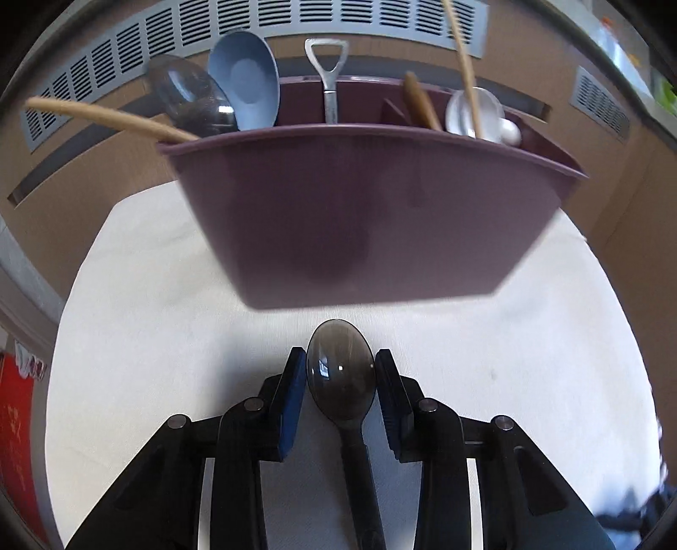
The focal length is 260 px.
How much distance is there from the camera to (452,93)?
0.11 metres

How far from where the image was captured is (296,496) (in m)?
0.09

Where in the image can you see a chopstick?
(463, 63)

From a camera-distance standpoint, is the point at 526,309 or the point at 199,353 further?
the point at 526,309

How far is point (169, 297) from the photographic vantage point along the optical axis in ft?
0.48

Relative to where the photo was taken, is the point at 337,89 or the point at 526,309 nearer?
the point at 337,89

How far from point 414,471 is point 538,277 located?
6.59 inches

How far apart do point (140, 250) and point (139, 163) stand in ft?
0.44

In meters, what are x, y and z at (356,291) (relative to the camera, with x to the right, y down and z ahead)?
(0.009, 0.003, 0.132)

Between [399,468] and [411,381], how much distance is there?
0.155ft

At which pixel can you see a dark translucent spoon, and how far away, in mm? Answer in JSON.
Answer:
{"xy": [340, 376], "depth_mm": 110}

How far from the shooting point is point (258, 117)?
102 millimetres

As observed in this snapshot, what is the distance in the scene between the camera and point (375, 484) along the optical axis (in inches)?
3.54

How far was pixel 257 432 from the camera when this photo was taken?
0.07m

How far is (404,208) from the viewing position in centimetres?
8.7

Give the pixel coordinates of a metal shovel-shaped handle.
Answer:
(328, 55)

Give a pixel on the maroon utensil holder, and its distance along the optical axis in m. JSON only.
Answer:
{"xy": [372, 211], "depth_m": 0.087}

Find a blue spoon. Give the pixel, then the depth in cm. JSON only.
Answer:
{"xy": [245, 80], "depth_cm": 9.1}

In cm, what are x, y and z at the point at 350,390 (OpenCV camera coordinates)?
(0.5, 4.6, 10.8)

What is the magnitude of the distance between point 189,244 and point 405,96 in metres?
0.17

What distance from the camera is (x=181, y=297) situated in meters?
0.15

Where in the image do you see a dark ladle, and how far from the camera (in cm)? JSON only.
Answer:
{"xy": [190, 101], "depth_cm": 6.6}
